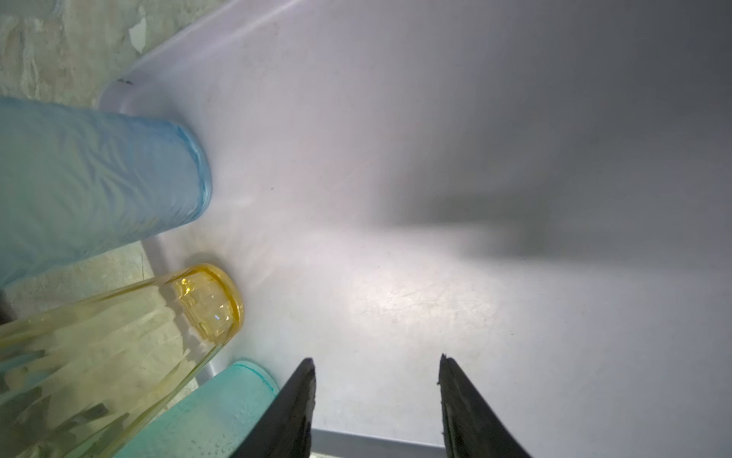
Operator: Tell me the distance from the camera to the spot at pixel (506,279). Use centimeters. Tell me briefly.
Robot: About 12.8 centimeters from the camera.
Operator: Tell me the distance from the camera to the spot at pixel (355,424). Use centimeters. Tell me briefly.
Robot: About 18.6 centimeters from the camera.
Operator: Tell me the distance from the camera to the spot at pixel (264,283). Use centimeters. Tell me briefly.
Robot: About 17.9 centimeters from the camera.
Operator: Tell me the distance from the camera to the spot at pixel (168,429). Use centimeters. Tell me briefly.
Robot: About 15.1 centimeters from the camera.
